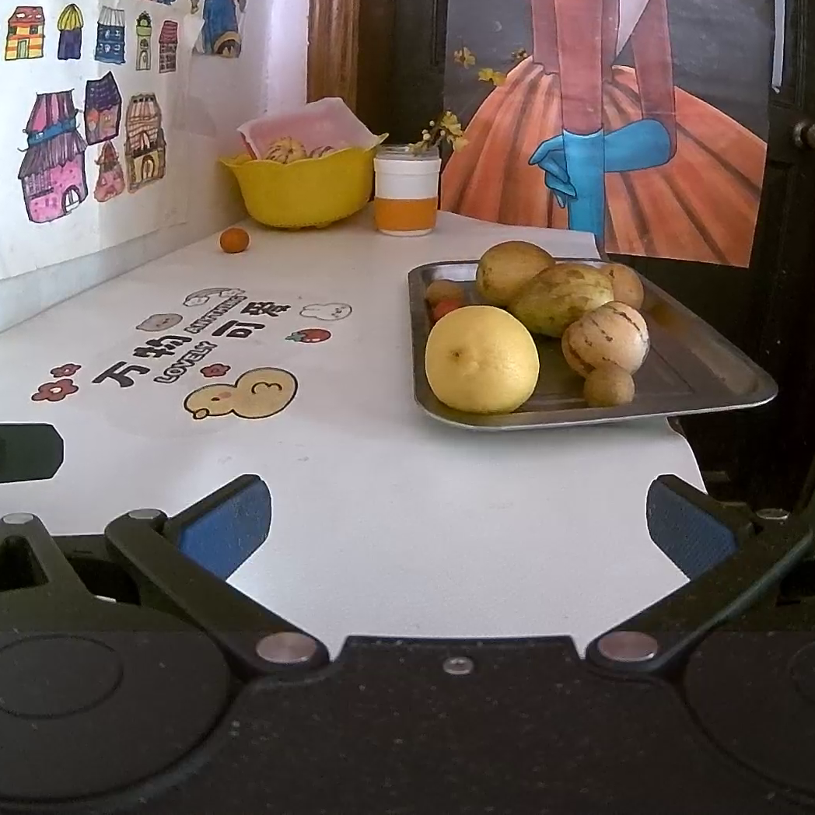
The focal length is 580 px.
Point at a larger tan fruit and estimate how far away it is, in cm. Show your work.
Pixel: (480, 353)
Edge pixels: (424, 360), (538, 360)
Span in pixels = 538 − 424 = 114 px
Real span ≈ 5.4 cm
Depth = focal length × real span / span in pixels = 580 × 5.4 / 114 = 27.5 cm
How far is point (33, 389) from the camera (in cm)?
28.9
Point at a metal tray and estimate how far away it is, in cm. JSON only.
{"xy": [691, 370], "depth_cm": 34.5}
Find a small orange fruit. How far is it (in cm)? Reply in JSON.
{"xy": [233, 240], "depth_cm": 59.6}
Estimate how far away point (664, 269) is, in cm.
102.7
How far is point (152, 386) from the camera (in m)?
0.309
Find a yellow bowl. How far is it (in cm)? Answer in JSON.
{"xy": [311, 191], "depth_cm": 65.7}
